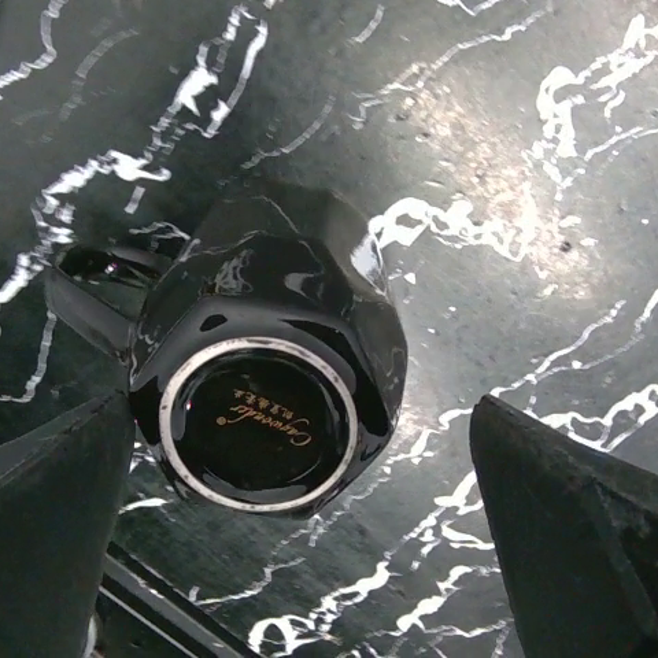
Left/right direction to push the handle to the mug: right.
the mug is the destination; in depth from the camera, the handle goes closer
